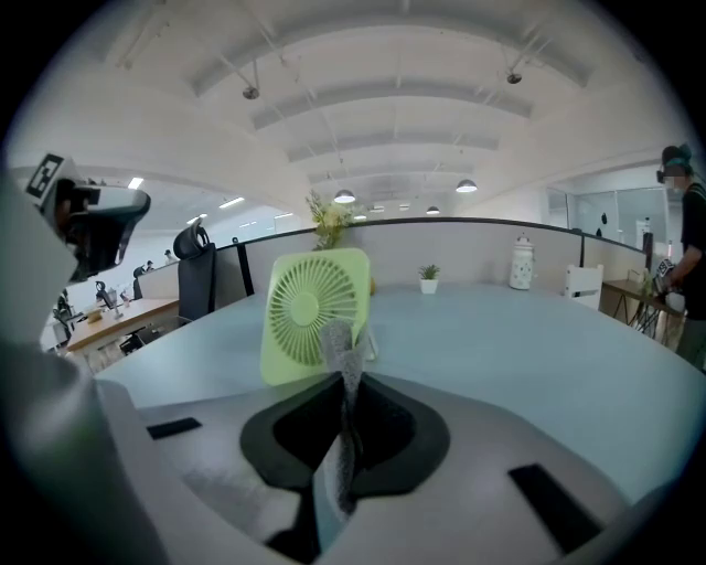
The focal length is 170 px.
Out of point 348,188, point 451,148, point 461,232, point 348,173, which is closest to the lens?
point 461,232

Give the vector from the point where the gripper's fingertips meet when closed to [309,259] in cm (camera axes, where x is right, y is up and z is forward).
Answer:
(-4.5, 8.5, 7.9)

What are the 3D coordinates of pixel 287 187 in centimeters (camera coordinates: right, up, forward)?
(-175.0, 264.1, 378.1)

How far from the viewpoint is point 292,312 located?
18.1 centimetres

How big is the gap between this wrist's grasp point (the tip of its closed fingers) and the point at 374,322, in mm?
245

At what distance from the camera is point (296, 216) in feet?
15.86

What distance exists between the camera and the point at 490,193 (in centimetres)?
356.2

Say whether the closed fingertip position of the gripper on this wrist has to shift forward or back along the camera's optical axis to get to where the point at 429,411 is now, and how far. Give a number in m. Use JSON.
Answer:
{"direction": "back", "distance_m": 0.050}

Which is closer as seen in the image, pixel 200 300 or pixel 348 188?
pixel 200 300

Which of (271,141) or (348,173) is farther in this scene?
(348,173)

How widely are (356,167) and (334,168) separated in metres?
0.65

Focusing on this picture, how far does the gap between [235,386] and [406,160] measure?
18.323 ft

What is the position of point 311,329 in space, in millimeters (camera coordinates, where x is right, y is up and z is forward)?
(-45, -44, 168)

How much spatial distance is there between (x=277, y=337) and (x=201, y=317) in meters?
0.70

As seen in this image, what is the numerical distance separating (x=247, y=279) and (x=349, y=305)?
80.4cm

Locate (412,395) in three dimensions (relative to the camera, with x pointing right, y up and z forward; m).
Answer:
(0.028, -0.052, 0.070)

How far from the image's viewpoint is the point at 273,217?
488.8 cm

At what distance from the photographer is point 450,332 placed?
26.6 centimetres

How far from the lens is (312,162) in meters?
3.79

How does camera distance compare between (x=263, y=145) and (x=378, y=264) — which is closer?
(x=378, y=264)

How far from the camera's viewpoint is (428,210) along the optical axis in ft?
18.41

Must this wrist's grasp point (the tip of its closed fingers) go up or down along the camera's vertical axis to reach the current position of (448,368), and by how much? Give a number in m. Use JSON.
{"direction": "down", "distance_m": 0.051}

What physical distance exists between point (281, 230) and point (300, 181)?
164.6 centimetres

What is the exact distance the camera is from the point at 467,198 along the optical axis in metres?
4.54

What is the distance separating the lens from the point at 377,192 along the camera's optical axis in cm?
563.8

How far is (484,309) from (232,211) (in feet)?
21.74

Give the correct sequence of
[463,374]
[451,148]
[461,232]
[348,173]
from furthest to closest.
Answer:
1. [348,173]
2. [451,148]
3. [461,232]
4. [463,374]
